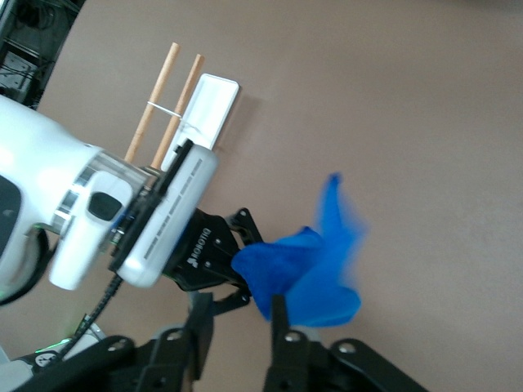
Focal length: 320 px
Question: By how much should the gripper move forward to bring its tips level with the towel at pixel (307, 273), in meters?
Answer: ~0.038 meters

Question: What's the left-right and up-down distance between where the gripper is pointing and the towel at pixel (307, 273), in meters?
Answer: 0.039 meters right; 0.006 meters up

